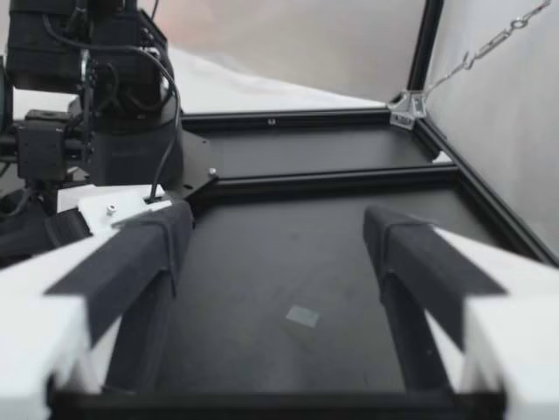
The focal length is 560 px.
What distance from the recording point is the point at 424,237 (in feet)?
0.316

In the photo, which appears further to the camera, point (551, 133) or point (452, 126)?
point (452, 126)

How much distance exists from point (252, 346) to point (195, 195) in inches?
8.29

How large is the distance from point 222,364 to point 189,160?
28.1 centimetres

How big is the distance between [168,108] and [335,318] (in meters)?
0.282

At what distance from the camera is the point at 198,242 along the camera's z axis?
0.586 meters

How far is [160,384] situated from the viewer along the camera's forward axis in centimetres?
44.2

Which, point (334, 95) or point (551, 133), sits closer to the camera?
point (551, 133)

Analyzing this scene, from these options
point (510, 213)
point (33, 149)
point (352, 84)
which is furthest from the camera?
point (352, 84)

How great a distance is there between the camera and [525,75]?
59.6 cm

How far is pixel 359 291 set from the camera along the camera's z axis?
1.785 feet

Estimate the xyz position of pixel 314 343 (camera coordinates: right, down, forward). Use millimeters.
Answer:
(33, 110, 488)

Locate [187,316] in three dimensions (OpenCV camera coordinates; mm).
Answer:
(-81, 89, 503)

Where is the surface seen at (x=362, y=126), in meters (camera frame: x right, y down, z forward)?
(0.127, -0.135, 0.824)

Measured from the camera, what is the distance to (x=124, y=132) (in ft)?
1.853

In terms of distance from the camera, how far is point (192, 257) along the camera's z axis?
0.566 meters

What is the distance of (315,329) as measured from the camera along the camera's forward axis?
50.1 centimetres

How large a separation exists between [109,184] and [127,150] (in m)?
0.044

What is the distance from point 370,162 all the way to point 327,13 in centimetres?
25.0

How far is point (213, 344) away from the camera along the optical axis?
1.571 ft

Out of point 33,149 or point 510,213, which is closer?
point 33,149

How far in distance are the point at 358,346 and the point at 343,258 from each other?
0.118 m

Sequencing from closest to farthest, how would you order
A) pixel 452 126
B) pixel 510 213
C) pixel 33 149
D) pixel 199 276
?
pixel 33 149 → pixel 199 276 → pixel 510 213 → pixel 452 126
